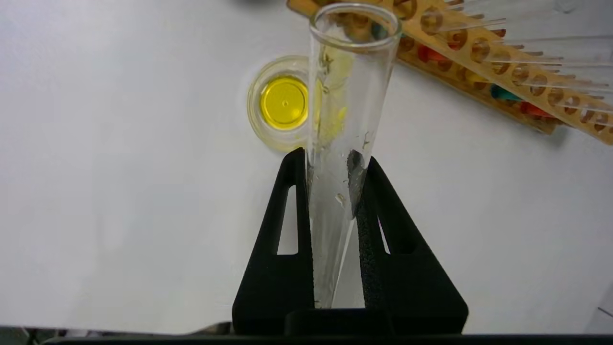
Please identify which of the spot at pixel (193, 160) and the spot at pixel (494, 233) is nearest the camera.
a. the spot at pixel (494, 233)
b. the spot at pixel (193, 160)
b.
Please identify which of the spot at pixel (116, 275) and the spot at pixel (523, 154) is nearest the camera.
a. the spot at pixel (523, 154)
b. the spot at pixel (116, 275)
b.
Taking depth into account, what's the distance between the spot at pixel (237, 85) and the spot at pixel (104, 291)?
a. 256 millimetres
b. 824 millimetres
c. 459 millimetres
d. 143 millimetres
a.
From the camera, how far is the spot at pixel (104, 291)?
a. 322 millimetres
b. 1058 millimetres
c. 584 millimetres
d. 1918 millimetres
a.
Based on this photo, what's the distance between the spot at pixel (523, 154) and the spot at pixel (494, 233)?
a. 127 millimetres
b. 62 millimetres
a.
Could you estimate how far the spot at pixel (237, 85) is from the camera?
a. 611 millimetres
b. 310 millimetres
b.
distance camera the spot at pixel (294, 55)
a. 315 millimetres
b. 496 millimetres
a.
